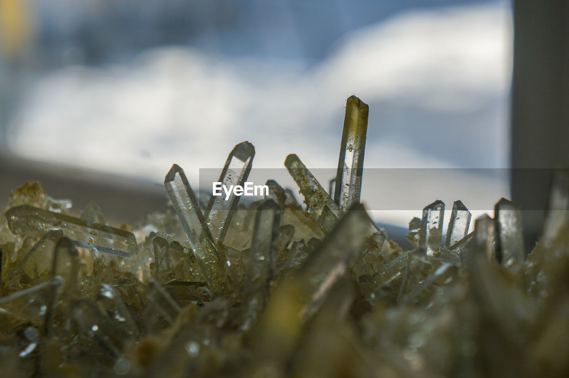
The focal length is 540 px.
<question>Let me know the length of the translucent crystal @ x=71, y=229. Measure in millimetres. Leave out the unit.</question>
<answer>23</answer>
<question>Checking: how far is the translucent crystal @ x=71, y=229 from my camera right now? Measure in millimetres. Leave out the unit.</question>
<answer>92</answer>
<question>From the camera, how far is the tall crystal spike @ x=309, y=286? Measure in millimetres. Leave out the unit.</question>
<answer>57</answer>
